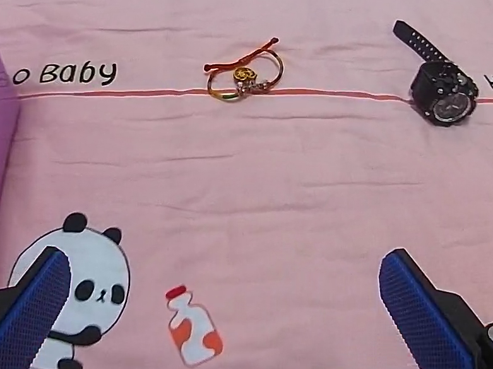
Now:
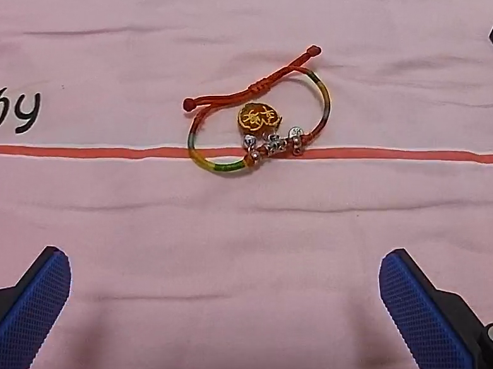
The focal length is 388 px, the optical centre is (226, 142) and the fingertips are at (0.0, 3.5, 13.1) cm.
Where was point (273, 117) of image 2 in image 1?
[252, 74]
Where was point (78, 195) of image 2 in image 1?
[148, 113]
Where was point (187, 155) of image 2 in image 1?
[207, 92]
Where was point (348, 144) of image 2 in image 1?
[294, 87]
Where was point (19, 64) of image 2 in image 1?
[98, 47]
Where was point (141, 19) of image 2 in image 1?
[172, 23]
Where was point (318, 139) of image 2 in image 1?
[277, 85]
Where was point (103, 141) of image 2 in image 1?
[159, 87]
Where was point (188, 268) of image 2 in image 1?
[212, 143]
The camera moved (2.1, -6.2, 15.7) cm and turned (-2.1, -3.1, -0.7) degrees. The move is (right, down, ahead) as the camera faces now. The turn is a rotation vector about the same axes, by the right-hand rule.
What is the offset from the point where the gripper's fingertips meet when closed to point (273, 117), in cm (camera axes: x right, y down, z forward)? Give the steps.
In image 1: (252, 74)
Lens distortion: small
Corrected for the turn = (252, 74) rotated by (2.1, 3.1, 0.7) degrees = (274, 59)
Shift in y = 59 - 117 = -58 px
Pixels from centre = 59 - 142 = -83 px
Depth = (focal length · move down - pixels from centre · move ahead) / shift = (388 · (-6.2) - (-83) · 15.7) / (-58) = (-2405.6 - (-1303.1)) / (-58) = -1102.5 / (-58) = 19.0 cm
Right of the camera = (x - centre x) · depth / focal length = (273 - 226) · 19.0 / 388 = 2.3 cm
Down from the camera = (y - centre y) · depth / focal length = (117 - 142) · 19.0 / 388 = -1.2 cm
From the fingertips = (right, down, depth) - fingertips = (2.3, -1.2, 19.0) - (0.0, 3.5, 13.1) = (2.3, -4.7, 5.9) cm
Would the fingertips close on that exact spot? no
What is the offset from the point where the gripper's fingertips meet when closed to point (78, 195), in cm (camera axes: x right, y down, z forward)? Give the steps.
In image 1: (148, 113)
Lens distortion: small
Corrected for the turn = (148, 113) rotated by (2.1, 3.1, 0.7) degrees = (170, 98)
Shift in y = 98 - 195 = -97 px
Pixels from centre = 98 - 142 = -44 px
Depth = (focal length · move down - pixels from centre · move ahead) / shift = (388 · (-6.2) - (-44) · 15.7) / (-97) = (-2405.6 - (-690.8)) / (-97) = -1714.8 / (-97) = 17.7 cm
Right of the camera ≈ -7.2 cm
Down from the camera ≈ 2.6 cm
From the fingertips = (right, down, depth) - fingertips = (-7.2, 2.6, 17.7) - (0.0, 3.5, 13.1) = (-7.2, -0.9, 4.6) cm
Would the fingertips close on that exact spot? no
